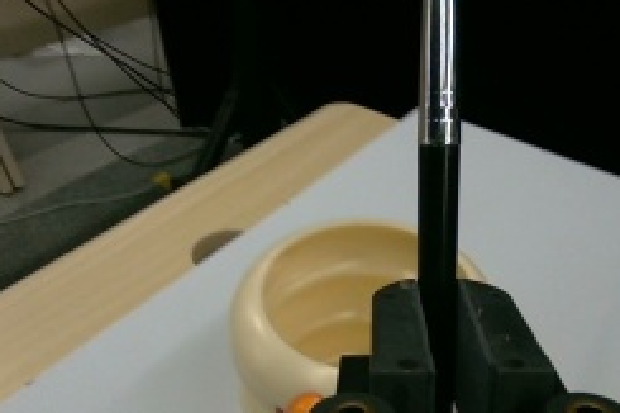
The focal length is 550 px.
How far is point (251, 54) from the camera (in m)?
1.256
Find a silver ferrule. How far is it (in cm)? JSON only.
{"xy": [439, 105], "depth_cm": 9.3}
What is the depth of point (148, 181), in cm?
162.4
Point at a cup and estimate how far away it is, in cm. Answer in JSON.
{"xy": [312, 282], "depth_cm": 24.1}
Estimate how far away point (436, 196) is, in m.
0.094
